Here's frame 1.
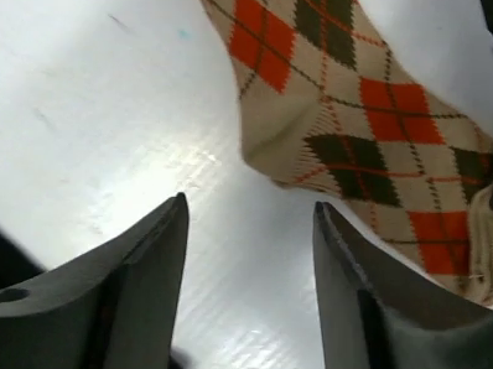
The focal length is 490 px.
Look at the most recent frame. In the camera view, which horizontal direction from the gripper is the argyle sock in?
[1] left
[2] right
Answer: [2] right
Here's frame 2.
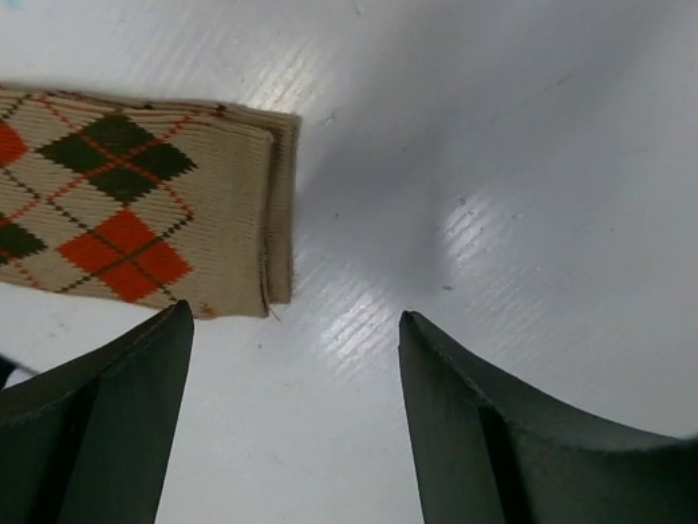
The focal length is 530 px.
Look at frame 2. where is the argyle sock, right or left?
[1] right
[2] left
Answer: [2] left
